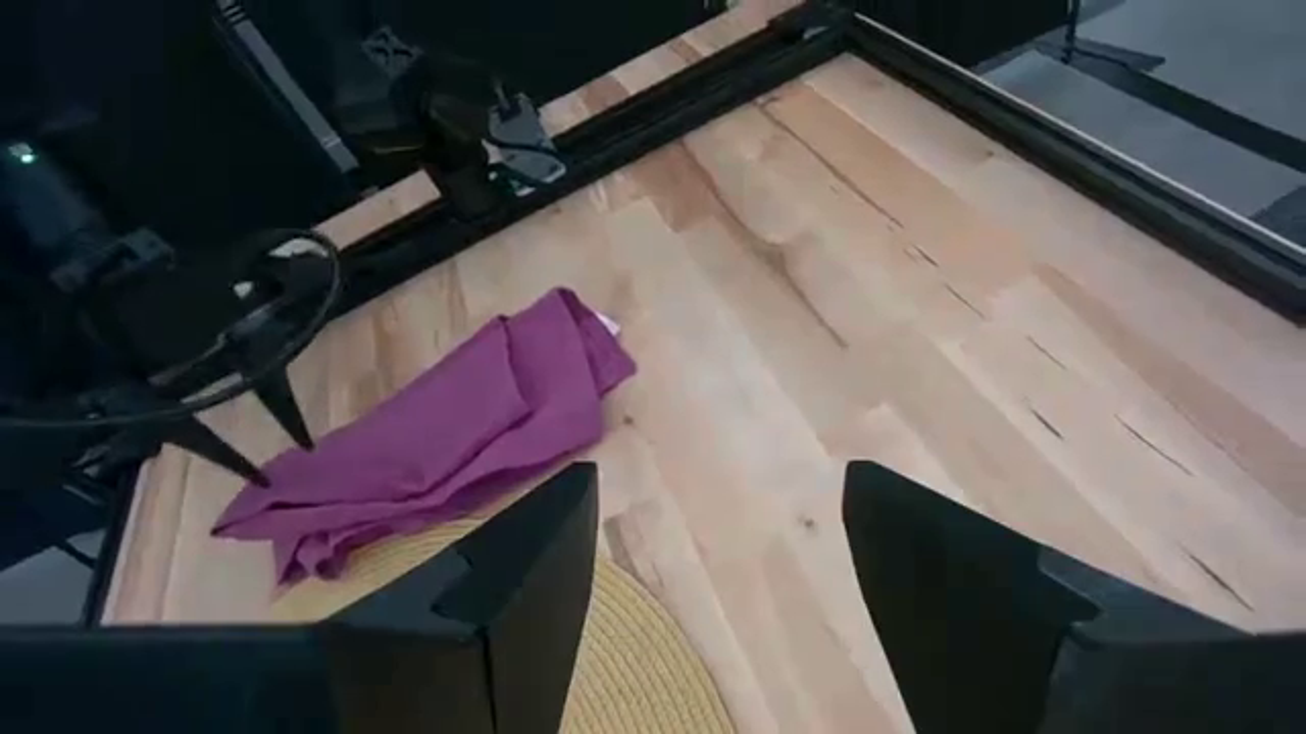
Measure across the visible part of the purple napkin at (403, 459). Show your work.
True size ≈ 27.2 cm
Endpoints: (262, 539), (614, 341)
Size in the image = √((614 − 262)² + (539 − 341)²) = 404 px
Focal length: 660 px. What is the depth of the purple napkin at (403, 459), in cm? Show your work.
Depth = focal length × true size ÷ size in the image = 660 × 27.2 ÷ 404 = 44.4 cm
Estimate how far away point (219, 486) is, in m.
0.511
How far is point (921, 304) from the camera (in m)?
0.402
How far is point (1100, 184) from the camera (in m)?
0.403
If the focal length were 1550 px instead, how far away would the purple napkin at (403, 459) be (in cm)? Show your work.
Depth = focal length × true size ÷ size in the image = 1550 × 27.2 ÷ 404 = 104.4 cm
